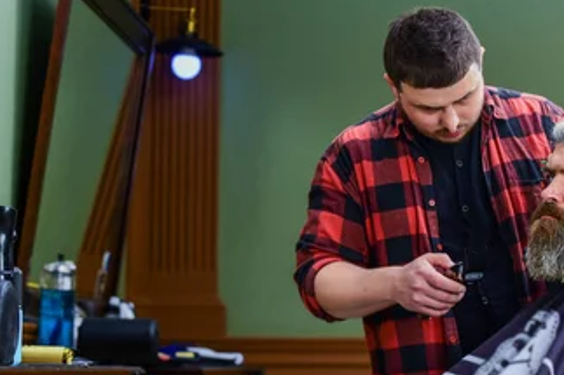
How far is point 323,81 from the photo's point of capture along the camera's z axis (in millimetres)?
6278

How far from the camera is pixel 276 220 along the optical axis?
6.23 meters

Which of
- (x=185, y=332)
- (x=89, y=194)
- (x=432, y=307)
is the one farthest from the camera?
(x=185, y=332)

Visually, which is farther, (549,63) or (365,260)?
(549,63)

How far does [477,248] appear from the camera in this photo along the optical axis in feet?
9.62

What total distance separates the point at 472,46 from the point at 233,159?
11.3 ft

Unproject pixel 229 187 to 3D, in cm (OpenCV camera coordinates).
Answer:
(-21, 0, 624)

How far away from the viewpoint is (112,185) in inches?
202

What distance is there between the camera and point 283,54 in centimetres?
629

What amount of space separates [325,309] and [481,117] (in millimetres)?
463

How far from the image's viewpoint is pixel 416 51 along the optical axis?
281cm

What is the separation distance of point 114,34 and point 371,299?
2402 millimetres

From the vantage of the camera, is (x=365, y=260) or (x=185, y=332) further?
(x=185, y=332)

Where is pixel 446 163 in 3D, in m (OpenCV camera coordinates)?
(0.31, -0.05, 2.99)

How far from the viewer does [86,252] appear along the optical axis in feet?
15.7

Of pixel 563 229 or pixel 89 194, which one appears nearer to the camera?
pixel 563 229

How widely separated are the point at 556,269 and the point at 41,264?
189cm

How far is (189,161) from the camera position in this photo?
6210 millimetres

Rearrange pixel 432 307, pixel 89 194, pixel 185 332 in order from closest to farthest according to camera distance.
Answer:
pixel 432 307
pixel 89 194
pixel 185 332

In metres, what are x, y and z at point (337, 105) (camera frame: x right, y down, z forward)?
(0.22, -0.32, 6.26)

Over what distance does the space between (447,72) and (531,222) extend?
0.31m

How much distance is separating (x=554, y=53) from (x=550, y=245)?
3581 millimetres

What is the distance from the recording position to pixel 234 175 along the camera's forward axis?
246 inches
